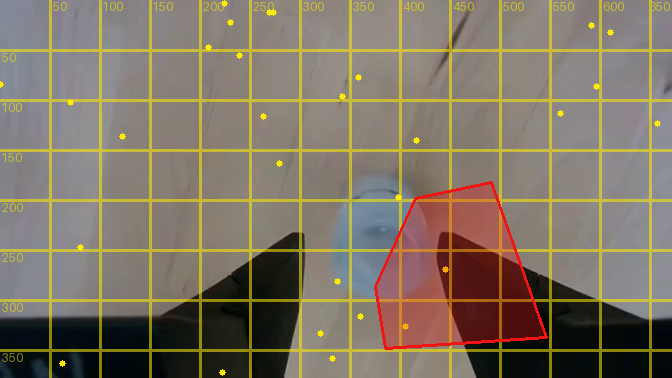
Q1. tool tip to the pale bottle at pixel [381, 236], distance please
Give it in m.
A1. Around 0.007 m, I'd say.

